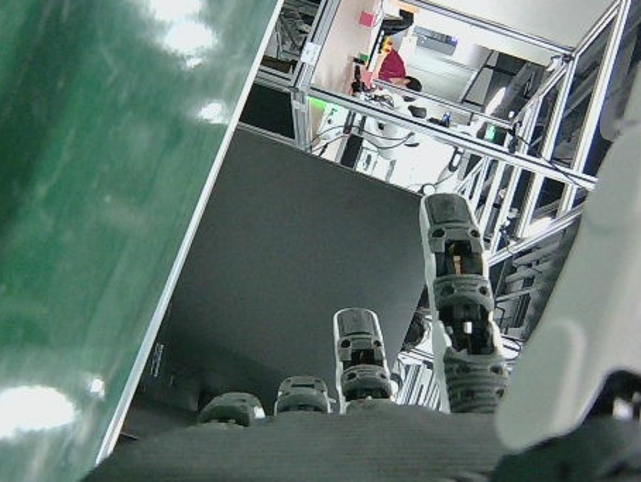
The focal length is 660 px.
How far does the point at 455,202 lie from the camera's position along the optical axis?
21.1cm

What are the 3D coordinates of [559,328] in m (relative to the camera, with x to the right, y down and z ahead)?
(0.028, 0.010, 0.075)

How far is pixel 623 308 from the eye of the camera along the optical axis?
0.070m

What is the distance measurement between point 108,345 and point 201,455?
134mm

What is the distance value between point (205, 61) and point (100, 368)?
0.102m

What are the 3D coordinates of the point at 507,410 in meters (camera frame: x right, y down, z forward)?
(0.022, 0.020, 0.079)

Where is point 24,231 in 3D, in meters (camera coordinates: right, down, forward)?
(-0.055, -0.002, 0.122)

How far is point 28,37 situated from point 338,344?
16.3cm

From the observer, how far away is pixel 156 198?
0.202 m

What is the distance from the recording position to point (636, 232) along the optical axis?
72mm

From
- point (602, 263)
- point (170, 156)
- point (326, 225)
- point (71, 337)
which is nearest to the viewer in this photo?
point (602, 263)

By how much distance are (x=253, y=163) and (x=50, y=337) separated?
0.451 meters

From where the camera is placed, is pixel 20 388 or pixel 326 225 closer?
pixel 20 388

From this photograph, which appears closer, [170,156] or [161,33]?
[161,33]

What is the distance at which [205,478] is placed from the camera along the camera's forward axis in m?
0.080

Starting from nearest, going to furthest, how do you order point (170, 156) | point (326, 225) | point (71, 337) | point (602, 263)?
point (602, 263)
point (71, 337)
point (170, 156)
point (326, 225)

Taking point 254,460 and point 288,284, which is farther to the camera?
point 288,284

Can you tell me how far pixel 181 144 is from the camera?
0.210 m

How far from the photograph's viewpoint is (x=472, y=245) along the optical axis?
0.202 m

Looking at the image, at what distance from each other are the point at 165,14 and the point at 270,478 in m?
0.115

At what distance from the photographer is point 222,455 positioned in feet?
0.280

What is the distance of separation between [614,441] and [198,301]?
1.983 feet

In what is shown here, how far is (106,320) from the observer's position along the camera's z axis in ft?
0.644
